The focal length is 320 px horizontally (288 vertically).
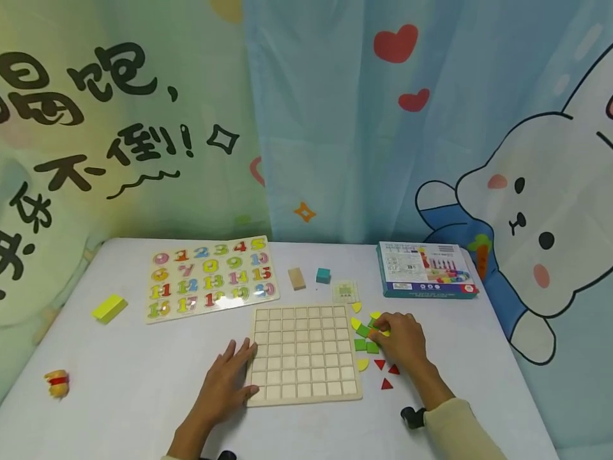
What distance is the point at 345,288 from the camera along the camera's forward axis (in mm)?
764

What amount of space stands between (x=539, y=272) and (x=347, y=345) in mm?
418

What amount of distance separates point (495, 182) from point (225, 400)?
73.4 cm

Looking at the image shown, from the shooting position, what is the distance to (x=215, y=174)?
76.1 cm

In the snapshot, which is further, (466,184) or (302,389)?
(466,184)

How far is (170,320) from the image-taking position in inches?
27.47

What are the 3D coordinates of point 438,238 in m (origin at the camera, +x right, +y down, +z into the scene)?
(0.380, 0.028, 0.888)

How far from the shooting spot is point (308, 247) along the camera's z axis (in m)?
0.867

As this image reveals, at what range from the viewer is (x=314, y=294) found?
29.43 inches

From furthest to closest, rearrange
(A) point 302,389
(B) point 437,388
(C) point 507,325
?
(C) point 507,325
(A) point 302,389
(B) point 437,388

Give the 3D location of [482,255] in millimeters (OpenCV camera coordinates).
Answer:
(478, 76, 834)

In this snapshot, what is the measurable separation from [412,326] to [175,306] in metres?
0.511

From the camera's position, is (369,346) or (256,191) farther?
(256,191)

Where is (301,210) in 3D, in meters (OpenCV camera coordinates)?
(-0.013, -0.055, 0.814)

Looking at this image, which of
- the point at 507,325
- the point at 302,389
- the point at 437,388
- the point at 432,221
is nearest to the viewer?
the point at 437,388

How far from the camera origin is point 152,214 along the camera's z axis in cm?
86.0

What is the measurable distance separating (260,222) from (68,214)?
0.435 metres

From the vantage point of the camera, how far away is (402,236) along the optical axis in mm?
916

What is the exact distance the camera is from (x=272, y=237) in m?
0.890

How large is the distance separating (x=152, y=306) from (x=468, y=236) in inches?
31.67

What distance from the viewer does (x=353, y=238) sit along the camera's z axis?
0.908 metres

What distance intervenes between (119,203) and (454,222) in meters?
0.853

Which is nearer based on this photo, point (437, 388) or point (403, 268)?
point (437, 388)
